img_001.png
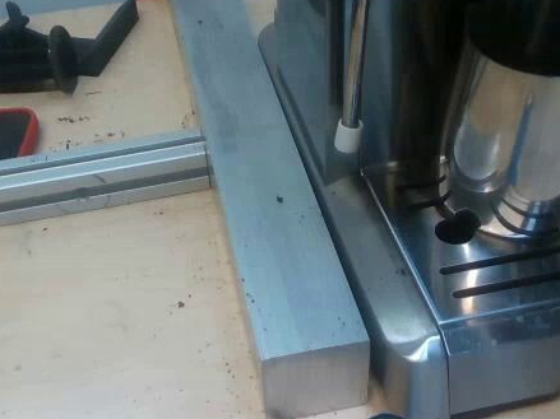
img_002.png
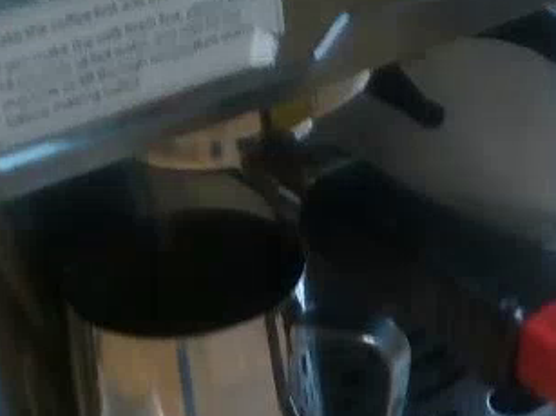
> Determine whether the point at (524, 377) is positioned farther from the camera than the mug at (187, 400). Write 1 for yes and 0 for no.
0
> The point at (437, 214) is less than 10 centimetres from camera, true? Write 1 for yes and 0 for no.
0
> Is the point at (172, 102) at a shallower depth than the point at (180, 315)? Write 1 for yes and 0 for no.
1
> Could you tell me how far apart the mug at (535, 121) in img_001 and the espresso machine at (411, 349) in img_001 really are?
~11.0 centimetres
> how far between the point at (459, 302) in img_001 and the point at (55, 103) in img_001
~36.9 centimetres
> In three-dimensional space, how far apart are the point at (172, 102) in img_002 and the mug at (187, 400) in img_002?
~12.1 centimetres
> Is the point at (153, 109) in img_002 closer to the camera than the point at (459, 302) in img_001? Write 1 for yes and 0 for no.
1
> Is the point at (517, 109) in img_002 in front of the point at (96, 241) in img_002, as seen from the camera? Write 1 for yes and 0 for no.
0
